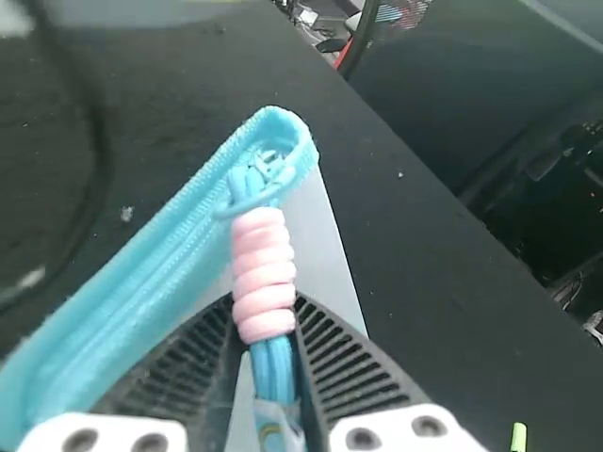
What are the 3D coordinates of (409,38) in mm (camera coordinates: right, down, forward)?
(195, -314, 736)

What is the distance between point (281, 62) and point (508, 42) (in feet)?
1.133

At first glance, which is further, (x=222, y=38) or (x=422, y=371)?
(x=222, y=38)

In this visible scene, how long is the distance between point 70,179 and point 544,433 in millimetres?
432

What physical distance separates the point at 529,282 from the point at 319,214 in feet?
0.761

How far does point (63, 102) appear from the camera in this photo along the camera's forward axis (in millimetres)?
395

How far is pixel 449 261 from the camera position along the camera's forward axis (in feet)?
1.405

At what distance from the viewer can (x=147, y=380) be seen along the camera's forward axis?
0.086 meters

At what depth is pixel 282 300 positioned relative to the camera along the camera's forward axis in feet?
0.369

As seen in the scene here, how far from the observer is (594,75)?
0.588m

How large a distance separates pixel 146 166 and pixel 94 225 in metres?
0.078

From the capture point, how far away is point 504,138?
71.5 centimetres

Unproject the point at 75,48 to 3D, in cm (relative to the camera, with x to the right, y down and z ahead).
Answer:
(-22.8, -17.9, 44.4)

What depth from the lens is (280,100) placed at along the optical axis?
0.502 m

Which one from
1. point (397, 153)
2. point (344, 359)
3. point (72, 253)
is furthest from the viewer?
point (397, 153)

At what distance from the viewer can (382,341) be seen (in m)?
0.348

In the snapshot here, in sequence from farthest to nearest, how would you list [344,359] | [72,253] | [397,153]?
[397,153], [72,253], [344,359]

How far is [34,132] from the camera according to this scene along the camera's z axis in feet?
1.194

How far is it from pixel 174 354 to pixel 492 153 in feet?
2.499

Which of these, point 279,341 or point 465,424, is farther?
point 465,424

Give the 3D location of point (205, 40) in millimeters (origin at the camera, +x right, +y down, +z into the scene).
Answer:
(-111, -223, 527)

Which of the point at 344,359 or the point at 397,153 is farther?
the point at 397,153

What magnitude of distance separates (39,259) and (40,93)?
0.181 metres
